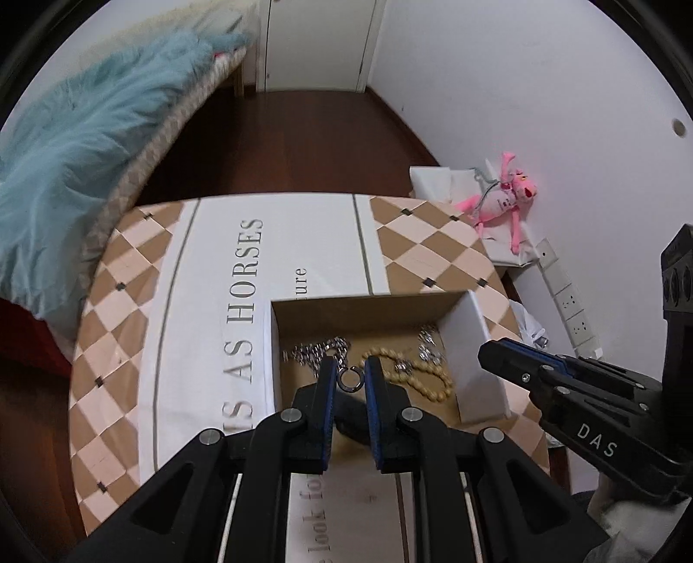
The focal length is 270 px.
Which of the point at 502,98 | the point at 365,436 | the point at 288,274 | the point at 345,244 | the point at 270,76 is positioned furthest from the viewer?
the point at 270,76

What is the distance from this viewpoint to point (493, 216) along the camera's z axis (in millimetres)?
758

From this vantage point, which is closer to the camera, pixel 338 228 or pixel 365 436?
pixel 365 436

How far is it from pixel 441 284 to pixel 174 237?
0.347m

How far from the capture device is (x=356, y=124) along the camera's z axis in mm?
1445

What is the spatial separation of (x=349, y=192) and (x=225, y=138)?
823 millimetres

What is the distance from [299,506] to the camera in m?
0.173

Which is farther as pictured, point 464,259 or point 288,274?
point 464,259

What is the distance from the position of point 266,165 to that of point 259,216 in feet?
3.114

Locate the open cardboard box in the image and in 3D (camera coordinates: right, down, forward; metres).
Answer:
(472, 342), at (0.113, 0.044, 0.220)

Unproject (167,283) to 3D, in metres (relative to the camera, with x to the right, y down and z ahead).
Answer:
(-0.207, -0.012, 0.255)

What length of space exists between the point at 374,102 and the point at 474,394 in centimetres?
225.7

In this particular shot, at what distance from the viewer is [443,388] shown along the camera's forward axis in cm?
24.6

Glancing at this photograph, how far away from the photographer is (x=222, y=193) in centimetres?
96.3

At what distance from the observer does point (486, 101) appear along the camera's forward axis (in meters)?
0.730

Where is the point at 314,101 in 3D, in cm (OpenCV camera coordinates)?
(-24.6, -143.8, 159.4)

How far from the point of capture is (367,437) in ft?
0.608

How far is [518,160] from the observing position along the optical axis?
27.26 inches
